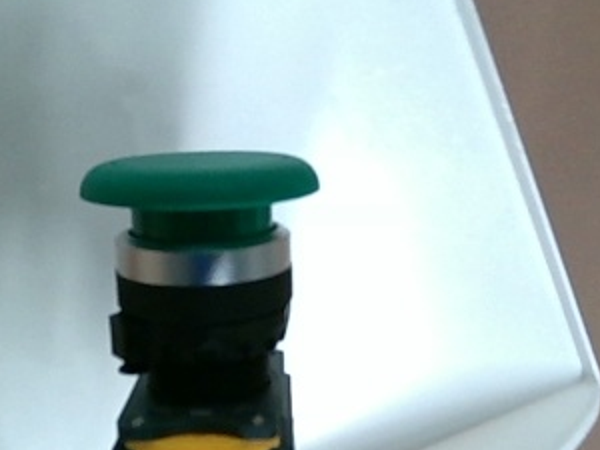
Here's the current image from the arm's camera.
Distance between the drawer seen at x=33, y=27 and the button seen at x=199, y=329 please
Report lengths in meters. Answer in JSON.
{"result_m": 0.162}
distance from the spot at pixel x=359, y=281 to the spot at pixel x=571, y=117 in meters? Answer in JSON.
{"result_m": 0.138}
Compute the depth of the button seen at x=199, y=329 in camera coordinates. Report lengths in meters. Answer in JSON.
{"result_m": 0.118}
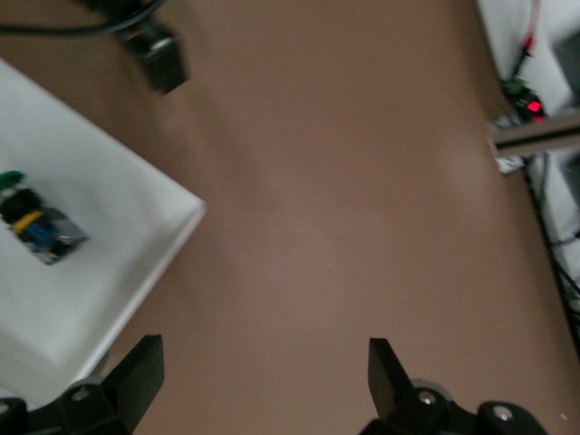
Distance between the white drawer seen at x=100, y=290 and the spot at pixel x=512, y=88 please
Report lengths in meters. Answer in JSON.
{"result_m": 0.576}
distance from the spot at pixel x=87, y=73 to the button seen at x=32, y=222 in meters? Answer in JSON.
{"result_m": 0.194}
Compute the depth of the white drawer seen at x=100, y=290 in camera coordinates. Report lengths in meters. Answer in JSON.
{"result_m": 0.323}
